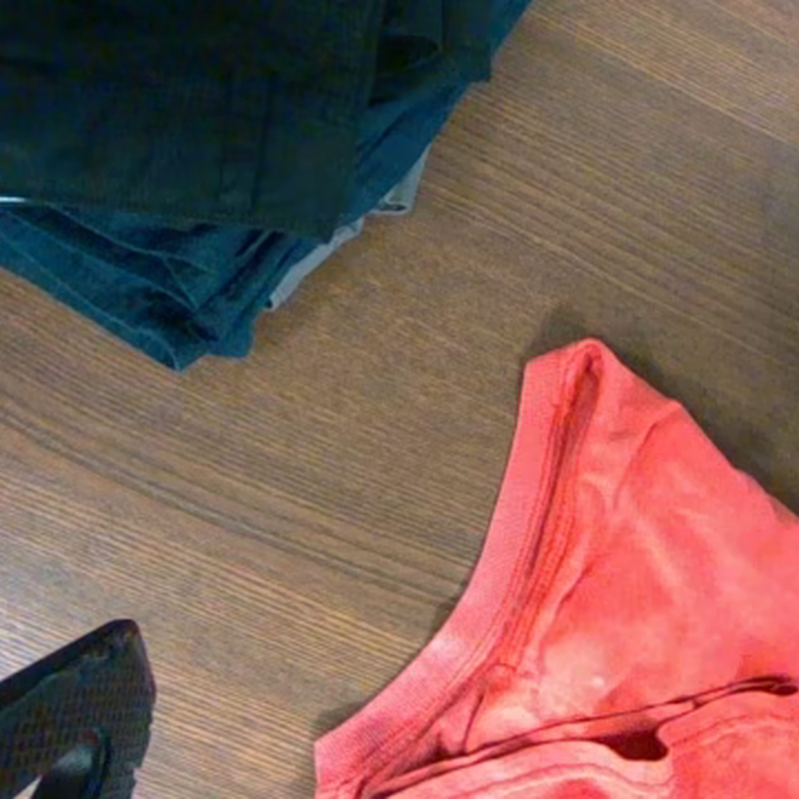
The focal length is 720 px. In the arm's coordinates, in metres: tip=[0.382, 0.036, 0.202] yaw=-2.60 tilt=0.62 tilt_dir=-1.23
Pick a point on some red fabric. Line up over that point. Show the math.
Red fabric: at (629, 666)
Going straight down, the gripper lands at: (432, 558)
Gap right in the image: about 0.083 m
Gap up in the image: about -0.045 m
Image right, in the arm's axes = (cos(yaw), sin(yaw)) = (cos(-2.60), sin(-2.60)) = (-0.857, -0.516)
Image up, in the arm's axes = (-sin(yaw), cos(yaw)) = (0.516, -0.857)
Move = gap right * image right + gap up * image up = 0.083 * (-0.857, -0.516) + (-0.045) * (0.516, -0.857) = (-0.094, -0.004) m
Goal = tip + move = (0.382, 0.036) + (-0.094, -0.004) = (0.288, 0.032) m
Distance to move = sqrt((-0.094)^2 + (-0.004)^2) = 0.094 m
Lined up before moving (within 0.02 m)? 0.094 >= 0.02, so no
